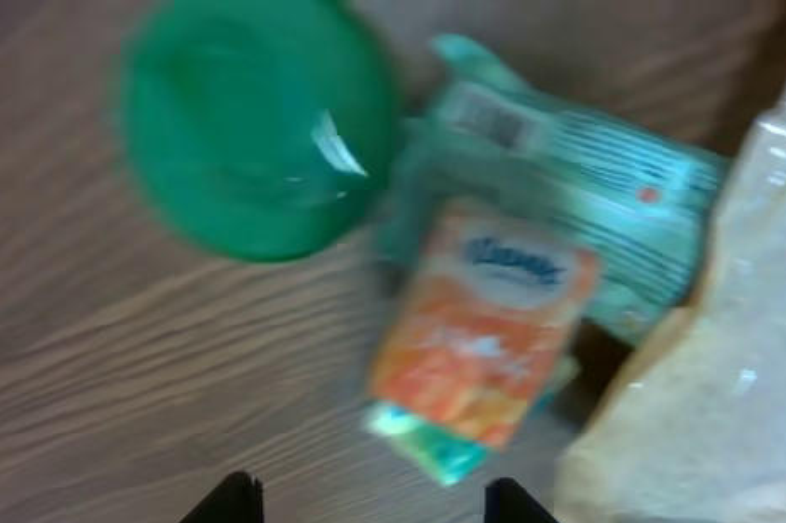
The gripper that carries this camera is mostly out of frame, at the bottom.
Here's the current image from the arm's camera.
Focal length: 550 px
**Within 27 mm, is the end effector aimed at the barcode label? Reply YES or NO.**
NO.

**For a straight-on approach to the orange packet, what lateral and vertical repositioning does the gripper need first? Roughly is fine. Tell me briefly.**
Roughly 35 mm right and 6 mm up.

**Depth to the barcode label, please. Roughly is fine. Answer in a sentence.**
The barcode label sits about 178 mm away.

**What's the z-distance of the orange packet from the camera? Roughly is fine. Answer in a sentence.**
It's about 168 mm away.

